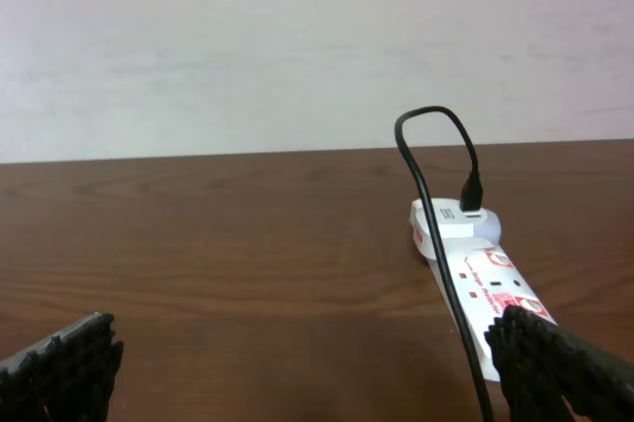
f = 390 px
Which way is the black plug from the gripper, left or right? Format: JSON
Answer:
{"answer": "right"}
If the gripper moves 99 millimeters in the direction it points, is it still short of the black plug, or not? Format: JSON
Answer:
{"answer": true}
